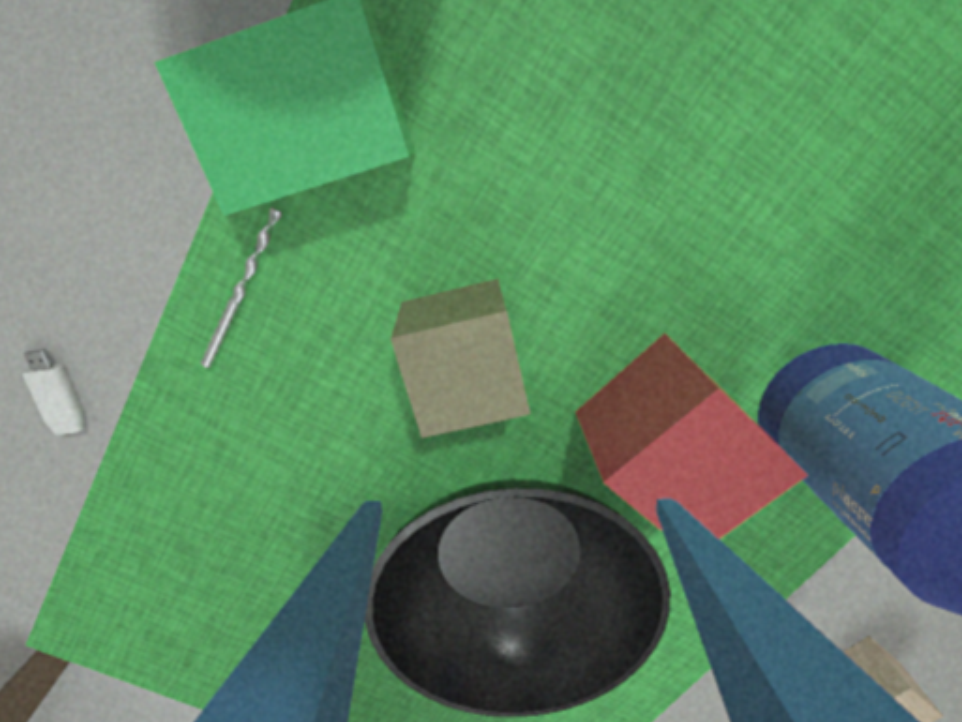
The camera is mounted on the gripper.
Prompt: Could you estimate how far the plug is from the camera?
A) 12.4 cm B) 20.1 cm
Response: B)

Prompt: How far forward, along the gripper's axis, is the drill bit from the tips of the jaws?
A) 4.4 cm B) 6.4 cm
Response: B)

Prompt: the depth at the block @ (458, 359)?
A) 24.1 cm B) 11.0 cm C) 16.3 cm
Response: C)

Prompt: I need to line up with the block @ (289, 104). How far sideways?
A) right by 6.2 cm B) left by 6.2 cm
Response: B)

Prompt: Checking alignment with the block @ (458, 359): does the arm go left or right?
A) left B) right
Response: A)

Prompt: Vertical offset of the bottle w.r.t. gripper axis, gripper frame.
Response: up by 0.7 cm

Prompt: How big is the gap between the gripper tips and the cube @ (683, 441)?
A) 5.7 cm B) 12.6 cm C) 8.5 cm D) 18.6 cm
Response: A)

